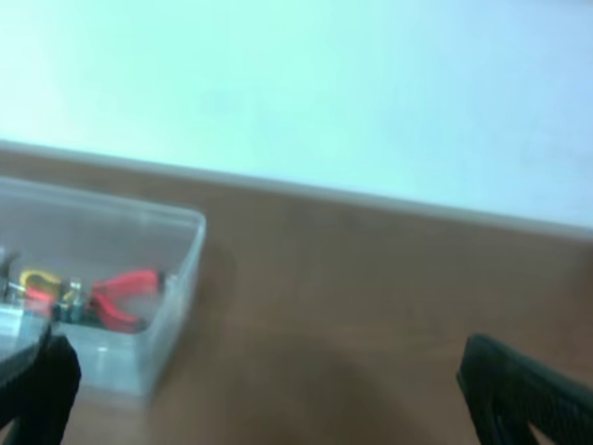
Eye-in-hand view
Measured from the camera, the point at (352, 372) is 16.8 inches away.
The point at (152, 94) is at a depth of 25.2 inches.
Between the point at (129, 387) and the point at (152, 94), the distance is 18.5 inches.
